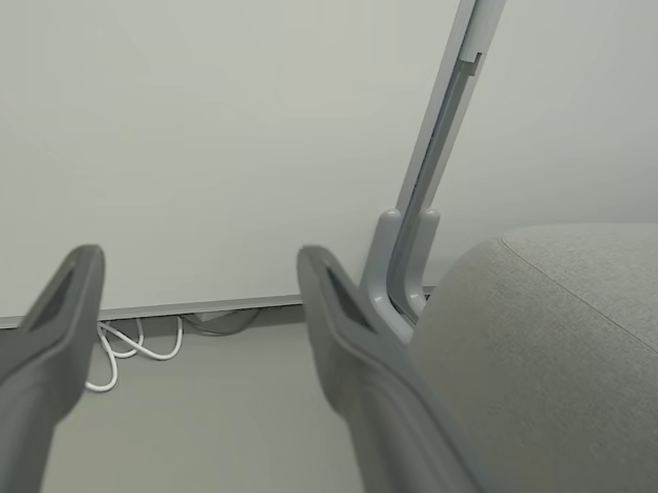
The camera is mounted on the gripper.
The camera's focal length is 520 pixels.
**Please tell me the depth of point column 521, row 150 as seen from the camera.**
94.8 centimeters

**What's the z-distance of point column 627, row 476 from the camera?**
46.6 centimeters

**How far is point column 582, row 402 away from point column 521, row 150?**
54.5 centimeters

**In this photo, does point column 479, row 376 lie less than 30 centimeters from the point the shot was taken from?**
no

**Tell me the distance from the camera to point column 582, row 402.**
50.5 centimeters

**Tell me the distance from the camera to point column 416, row 104.**
80.3 centimeters

**Can you tell how far point column 571, row 91 is from the camera?**
92.1 centimeters

**Depth reading at point column 571, row 312?**
53.9 centimeters

